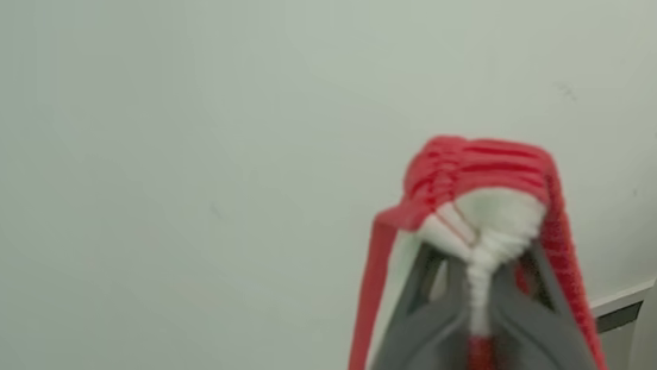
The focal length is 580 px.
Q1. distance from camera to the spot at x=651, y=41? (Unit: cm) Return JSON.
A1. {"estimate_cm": 68.3}

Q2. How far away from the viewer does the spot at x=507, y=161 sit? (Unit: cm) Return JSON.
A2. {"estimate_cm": 9.8}

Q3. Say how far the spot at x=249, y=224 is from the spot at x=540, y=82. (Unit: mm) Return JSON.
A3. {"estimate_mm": 379}

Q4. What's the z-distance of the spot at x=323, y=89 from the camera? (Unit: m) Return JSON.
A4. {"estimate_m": 0.622}

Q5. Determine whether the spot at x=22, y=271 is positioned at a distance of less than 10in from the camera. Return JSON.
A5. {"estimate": false}

